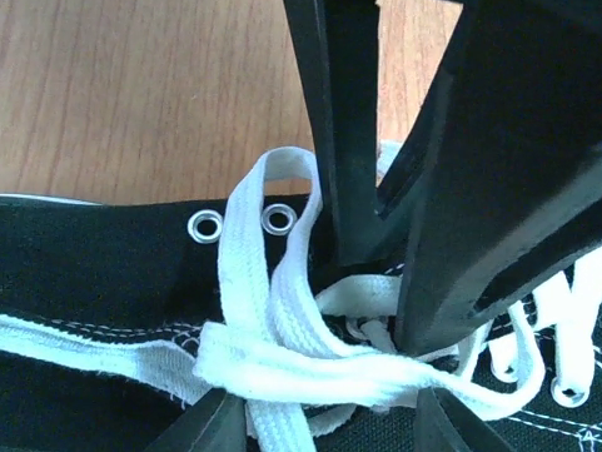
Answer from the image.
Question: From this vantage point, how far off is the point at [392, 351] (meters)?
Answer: 0.102 m

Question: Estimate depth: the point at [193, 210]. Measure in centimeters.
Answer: 12.1 cm

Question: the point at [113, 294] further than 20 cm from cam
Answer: No

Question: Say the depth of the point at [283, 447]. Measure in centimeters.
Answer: 9.3 cm

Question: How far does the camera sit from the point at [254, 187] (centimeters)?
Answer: 11.0 cm

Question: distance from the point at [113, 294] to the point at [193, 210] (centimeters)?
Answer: 2.7 cm

